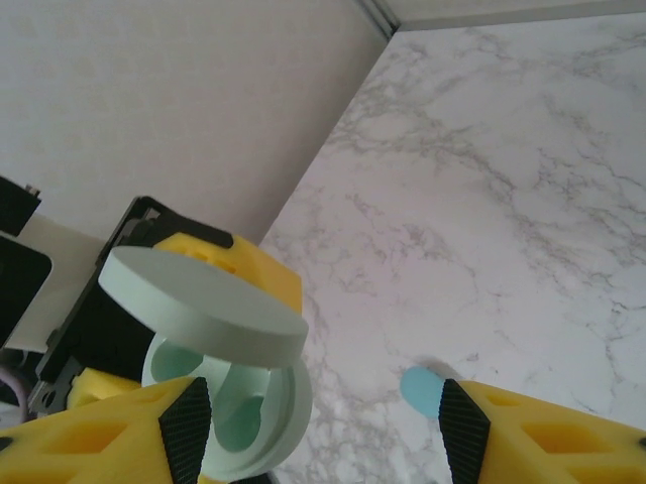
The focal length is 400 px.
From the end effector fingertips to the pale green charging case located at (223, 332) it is 1 inch.
